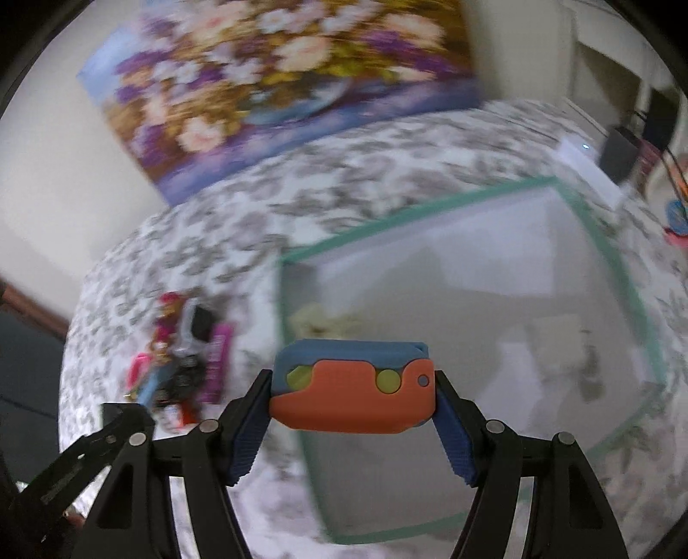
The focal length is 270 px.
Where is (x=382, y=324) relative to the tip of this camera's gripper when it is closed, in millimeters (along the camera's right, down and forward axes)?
(25, -19, 78)

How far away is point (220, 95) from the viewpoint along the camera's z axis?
0.881 feet

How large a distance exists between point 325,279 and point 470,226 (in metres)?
0.145

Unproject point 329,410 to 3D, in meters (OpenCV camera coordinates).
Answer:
(-0.007, 0.040, 0.095)

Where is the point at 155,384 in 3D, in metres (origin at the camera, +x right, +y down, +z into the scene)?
(-0.198, 0.084, 0.209)

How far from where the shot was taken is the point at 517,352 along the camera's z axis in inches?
6.59

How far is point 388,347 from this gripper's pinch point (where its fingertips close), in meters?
0.032

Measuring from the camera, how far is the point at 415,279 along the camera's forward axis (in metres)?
0.215

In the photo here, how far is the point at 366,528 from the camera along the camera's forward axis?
0.145m

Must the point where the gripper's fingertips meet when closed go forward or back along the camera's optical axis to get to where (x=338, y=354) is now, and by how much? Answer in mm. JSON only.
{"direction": "back", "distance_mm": 24}

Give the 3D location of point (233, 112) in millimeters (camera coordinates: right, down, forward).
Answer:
(-175, -291, 298)

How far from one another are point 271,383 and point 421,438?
121 millimetres

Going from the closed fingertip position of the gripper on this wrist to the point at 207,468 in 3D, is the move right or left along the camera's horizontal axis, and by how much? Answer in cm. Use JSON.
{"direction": "left", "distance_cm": 4.0}

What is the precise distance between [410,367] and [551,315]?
155 millimetres

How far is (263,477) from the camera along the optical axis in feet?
0.595

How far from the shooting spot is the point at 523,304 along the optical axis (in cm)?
18.0

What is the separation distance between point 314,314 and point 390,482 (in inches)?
5.28

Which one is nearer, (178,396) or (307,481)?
(307,481)

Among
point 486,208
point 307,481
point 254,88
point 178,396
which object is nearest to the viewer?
point 307,481

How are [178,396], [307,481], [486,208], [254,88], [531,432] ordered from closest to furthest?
1. [531,432]
2. [307,481]
3. [178,396]
4. [486,208]
5. [254,88]

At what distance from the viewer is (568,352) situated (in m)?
0.152

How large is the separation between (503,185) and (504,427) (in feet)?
0.719

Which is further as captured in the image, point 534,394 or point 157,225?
point 157,225

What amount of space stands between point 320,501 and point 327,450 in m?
0.045

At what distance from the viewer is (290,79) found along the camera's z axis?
0.270m

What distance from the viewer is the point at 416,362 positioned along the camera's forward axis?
0.103 m

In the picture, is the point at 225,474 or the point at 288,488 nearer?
the point at 225,474
